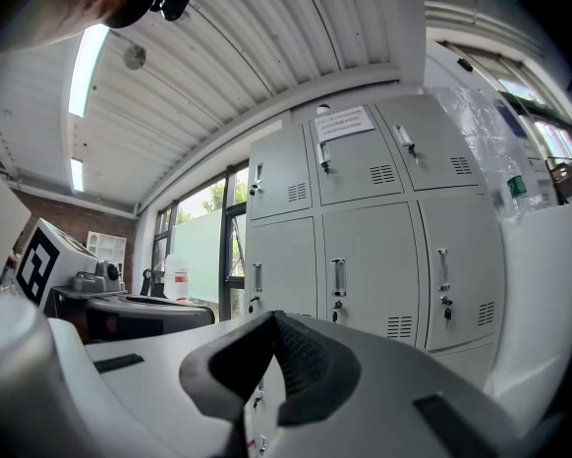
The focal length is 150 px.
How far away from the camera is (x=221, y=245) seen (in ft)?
5.10

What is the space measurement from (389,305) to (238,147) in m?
1.88

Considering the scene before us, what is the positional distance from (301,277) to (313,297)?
2.80 inches

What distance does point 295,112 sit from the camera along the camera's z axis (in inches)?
49.95

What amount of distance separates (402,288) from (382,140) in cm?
47.7

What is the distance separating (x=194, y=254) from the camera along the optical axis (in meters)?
1.89

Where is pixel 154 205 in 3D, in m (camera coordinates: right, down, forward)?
(-2.803, -0.537, 2.522)

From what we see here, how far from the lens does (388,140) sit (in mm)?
421

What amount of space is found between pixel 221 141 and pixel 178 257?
139.6cm

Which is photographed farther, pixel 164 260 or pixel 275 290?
pixel 164 260

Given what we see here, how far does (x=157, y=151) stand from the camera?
1.61 meters

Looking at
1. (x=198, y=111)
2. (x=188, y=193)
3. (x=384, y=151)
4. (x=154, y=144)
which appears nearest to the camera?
(x=384, y=151)

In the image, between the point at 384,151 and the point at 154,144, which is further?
the point at 154,144

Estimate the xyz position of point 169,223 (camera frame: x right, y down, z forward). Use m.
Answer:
(-2.188, -0.127, 2.346)

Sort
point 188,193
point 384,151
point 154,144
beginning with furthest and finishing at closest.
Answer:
1. point 188,193
2. point 154,144
3. point 384,151

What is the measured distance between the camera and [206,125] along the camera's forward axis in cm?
147.6

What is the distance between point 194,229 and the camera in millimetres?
2014

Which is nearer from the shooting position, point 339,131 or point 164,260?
point 339,131

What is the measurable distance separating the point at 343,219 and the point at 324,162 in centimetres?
20.2

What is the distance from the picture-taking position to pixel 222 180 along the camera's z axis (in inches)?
77.44

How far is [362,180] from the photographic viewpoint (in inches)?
17.28

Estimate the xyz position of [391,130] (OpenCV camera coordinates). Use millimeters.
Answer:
(379, -355, 421)

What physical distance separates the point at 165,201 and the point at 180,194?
0.55m
